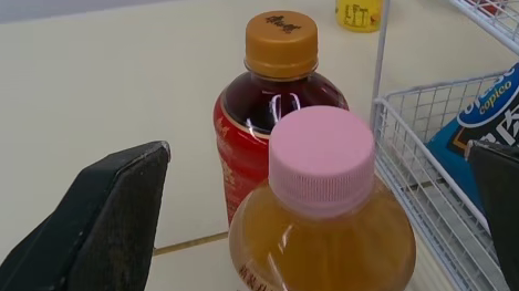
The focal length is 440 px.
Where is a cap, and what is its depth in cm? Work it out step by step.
Pixel: (321, 146)
Edges: (321, 106), (321, 217)
Size in the image = 217 - 106 = 111 px
Real size: about 3.2 cm
Depth = focal length * real size / size in the image = 440 * 3.2 / 111 = 12.7 cm
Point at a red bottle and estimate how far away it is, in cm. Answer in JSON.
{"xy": [279, 84], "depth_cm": 17.8}
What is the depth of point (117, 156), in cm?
8.6
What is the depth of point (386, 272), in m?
0.125
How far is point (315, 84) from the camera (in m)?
0.187
